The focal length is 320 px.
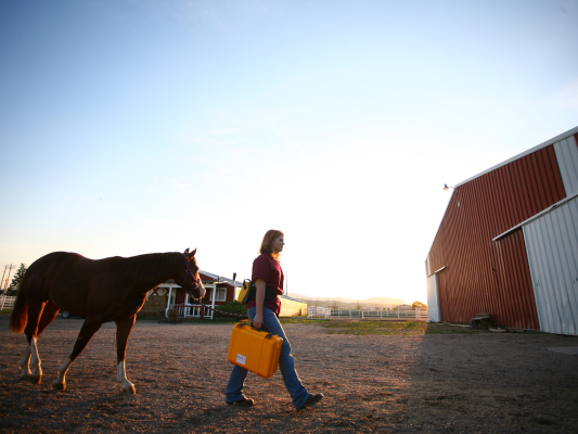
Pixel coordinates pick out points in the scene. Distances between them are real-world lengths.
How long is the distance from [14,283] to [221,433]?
233ft

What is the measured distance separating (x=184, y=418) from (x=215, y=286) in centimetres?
2312

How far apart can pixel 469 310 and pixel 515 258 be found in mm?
5067

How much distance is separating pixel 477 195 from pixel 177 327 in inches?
587

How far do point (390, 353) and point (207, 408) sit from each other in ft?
15.8

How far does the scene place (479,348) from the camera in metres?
6.79

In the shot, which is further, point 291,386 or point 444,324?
point 444,324

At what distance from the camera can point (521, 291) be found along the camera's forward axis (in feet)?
35.6

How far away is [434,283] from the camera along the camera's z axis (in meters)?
21.5

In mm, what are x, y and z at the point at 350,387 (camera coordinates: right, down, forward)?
(733, 2017, 3715)

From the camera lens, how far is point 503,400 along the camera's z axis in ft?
9.59

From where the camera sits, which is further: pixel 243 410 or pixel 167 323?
pixel 167 323

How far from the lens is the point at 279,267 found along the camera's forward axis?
3.25 meters

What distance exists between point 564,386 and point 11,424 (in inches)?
202

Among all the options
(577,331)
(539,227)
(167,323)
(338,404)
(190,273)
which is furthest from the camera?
(167,323)

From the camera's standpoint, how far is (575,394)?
3.01 metres

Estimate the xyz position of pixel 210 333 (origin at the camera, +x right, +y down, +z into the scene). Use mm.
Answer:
(-2805, 4215, 11507)

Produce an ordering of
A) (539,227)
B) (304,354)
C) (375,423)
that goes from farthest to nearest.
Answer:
(539,227) → (304,354) → (375,423)

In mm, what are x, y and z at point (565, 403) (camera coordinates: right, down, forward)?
(2471, 1662, 2760)

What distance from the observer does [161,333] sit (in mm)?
11026

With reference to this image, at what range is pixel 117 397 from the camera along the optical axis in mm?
3196

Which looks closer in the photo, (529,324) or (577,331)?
(577,331)

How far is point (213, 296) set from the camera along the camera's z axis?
24.0m
